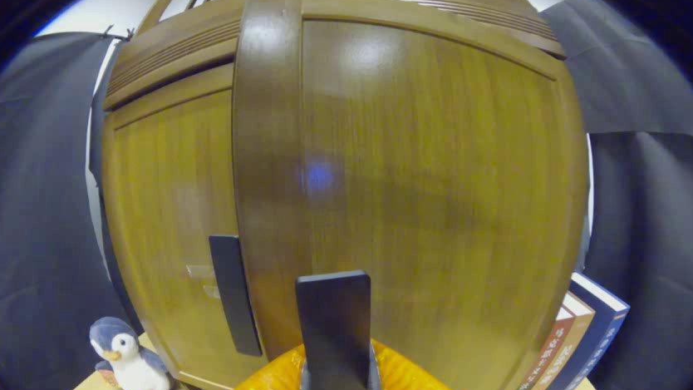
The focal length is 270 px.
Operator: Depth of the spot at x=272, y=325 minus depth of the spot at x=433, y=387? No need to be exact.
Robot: 7 centimeters.
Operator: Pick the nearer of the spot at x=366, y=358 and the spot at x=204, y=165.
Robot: The spot at x=366, y=358.
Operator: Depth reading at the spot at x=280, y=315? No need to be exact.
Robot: 14 centimeters.
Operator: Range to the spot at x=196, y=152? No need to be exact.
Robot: 23 centimeters.
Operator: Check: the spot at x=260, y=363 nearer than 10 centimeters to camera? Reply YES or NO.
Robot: NO.
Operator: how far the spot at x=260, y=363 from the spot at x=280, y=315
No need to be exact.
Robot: 20 centimeters.
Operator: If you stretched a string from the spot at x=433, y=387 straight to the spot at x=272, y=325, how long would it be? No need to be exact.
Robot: 10 centimeters.
